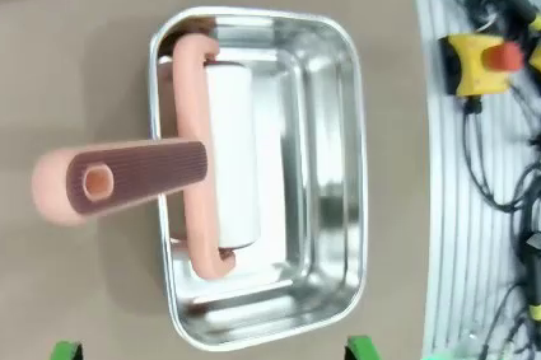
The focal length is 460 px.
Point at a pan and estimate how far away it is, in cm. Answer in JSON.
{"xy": [330, 166], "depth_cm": 29.7}
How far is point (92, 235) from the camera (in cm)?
27.7
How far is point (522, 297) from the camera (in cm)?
66.4
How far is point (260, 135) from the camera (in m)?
0.304
